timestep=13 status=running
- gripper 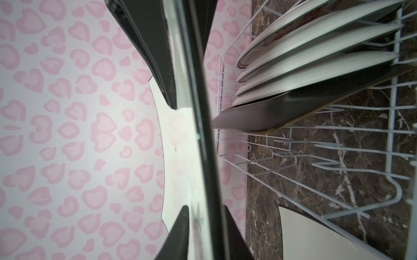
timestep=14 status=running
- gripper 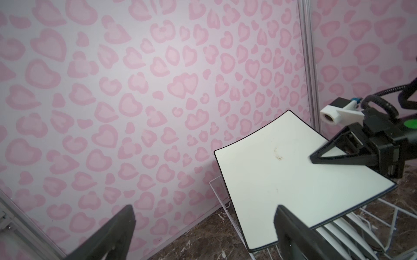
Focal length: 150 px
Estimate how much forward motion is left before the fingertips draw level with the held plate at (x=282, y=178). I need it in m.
Still 0.144m.
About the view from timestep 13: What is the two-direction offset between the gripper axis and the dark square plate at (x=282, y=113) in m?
Needs 0.073m right and 0.041m up to point at the dark square plate at (x=282, y=113).
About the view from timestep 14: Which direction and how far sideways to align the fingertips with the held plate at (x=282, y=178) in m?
For the held plate at (x=282, y=178): 0.151m right.
